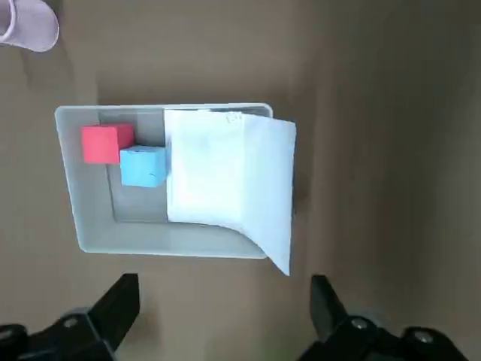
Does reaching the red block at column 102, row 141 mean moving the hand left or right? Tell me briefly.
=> Left for the red block at column 102, row 141.
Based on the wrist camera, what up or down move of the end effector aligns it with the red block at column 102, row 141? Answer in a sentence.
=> Shift 81 mm up to line up.
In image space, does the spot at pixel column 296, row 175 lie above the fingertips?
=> Yes.
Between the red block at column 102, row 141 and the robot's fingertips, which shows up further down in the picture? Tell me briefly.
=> In the picture, the robot's fingertips appear further down.
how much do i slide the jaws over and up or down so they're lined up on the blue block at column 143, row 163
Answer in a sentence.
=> Shift 161 mm left and 44 mm up.
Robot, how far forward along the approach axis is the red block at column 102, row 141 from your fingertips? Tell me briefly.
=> Looks like 330 mm.
